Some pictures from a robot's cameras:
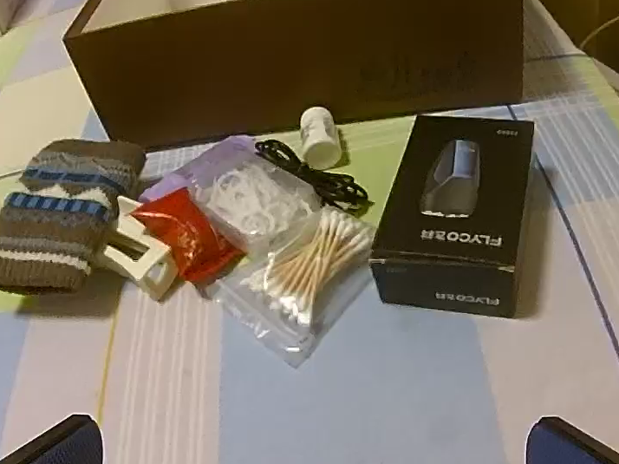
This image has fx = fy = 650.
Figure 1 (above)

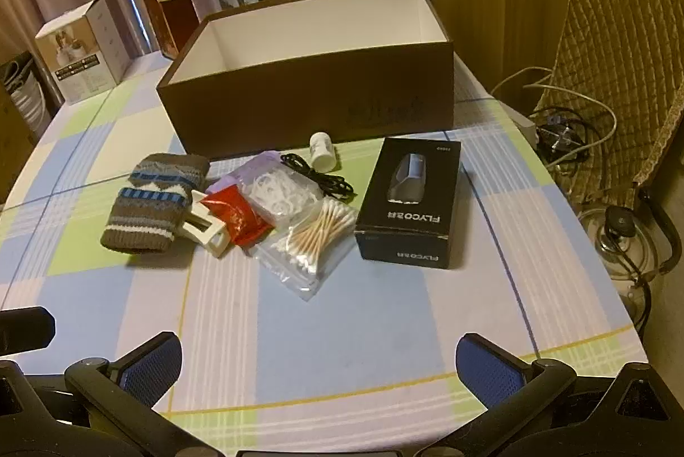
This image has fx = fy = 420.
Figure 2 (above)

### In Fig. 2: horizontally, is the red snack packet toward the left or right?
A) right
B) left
B)

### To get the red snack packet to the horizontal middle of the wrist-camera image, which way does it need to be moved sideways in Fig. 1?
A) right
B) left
A)

